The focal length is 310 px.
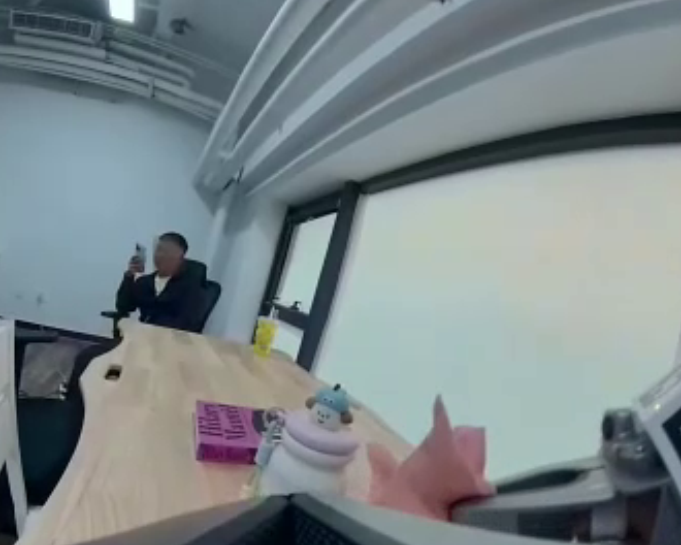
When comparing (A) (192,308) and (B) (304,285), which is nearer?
(A) (192,308)

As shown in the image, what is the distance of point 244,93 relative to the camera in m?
1.565

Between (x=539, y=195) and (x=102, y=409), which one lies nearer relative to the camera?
(x=102, y=409)

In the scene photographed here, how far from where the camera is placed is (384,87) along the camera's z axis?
4.443 feet

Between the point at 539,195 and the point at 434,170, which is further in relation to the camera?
the point at 434,170

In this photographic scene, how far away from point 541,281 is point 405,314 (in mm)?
584

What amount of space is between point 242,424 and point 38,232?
3507 millimetres

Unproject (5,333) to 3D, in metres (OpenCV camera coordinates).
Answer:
(-0.533, 0.073, 0.317)

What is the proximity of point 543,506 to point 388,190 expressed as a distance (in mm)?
1713

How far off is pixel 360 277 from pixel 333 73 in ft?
3.280

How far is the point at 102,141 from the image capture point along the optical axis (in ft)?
8.782

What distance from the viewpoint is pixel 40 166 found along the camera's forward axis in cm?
231.9

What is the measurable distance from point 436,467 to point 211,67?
362.5 centimetres

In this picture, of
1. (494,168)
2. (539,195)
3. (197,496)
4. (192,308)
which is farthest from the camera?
(192,308)

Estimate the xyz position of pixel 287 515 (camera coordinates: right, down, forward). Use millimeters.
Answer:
(-14, 80, 82)

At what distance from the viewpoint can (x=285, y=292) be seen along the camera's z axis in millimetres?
2402

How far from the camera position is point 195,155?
10.513 ft

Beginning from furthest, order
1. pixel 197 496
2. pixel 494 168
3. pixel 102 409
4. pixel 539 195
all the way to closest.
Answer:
pixel 494 168, pixel 539 195, pixel 102 409, pixel 197 496

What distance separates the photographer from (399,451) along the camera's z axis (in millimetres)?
640

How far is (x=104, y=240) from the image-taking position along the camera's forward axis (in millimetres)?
2690

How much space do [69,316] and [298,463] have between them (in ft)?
11.760

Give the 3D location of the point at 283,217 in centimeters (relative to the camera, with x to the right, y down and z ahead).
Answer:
(-46.7, -47.1, 262.6)

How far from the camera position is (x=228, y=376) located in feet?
2.641
